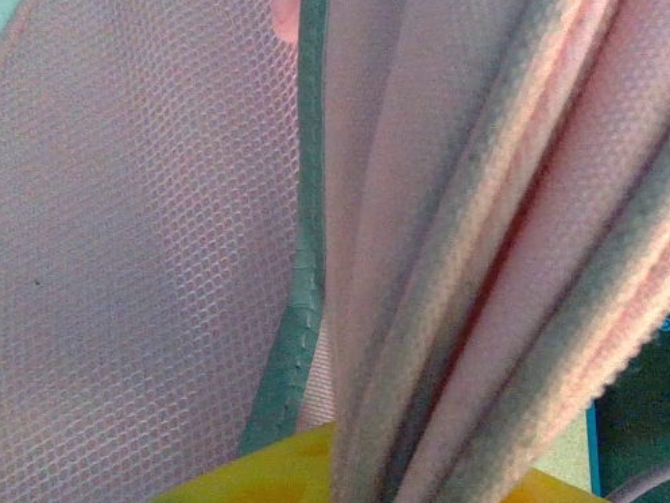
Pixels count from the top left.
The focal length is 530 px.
How far back from the lens is the spot at [616, 405]?
(A) 27.2 inches
(B) 42.4 inches
(C) 66.1 inches
(D) 17.4 inches

A

camera to the spot at [616, 472] distance pls
(A) 27.2 inches
(B) 13.5 inches

A

I'm checking: the spot at [324, 452] further than 5.3 inches from the camera?
(A) Yes
(B) No

B

From this vantage point, how far off is the spot at [274, 467]?
(A) 2.9 inches
(B) 1.8 inches

A

depth check: the spot at [655, 409] vs the spot at [297, 471], which is farther
(A) the spot at [655, 409]
(B) the spot at [297, 471]

A

Taking 40 inches as the threshold, is the spot at [632, 406] beyond it from the camera?
(A) No
(B) Yes

A

Taking depth into account, what's the distance between the spot at [324, 452] and the spot at [274, 467]?

0.3 inches

